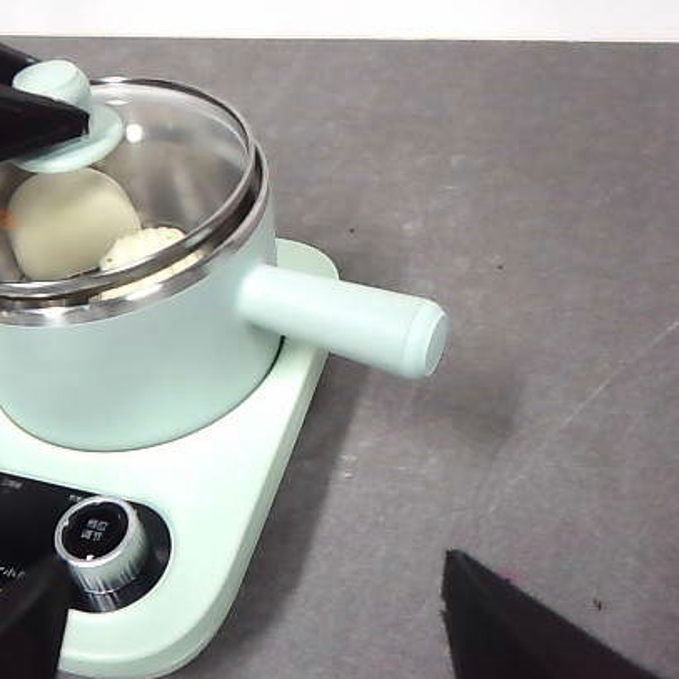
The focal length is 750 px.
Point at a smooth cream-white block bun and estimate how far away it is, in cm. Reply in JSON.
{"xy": [69, 216], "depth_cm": 35.7}
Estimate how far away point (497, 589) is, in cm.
10.5
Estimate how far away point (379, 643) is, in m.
0.322
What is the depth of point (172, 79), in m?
0.704
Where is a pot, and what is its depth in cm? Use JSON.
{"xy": [125, 357], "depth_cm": 29.8}
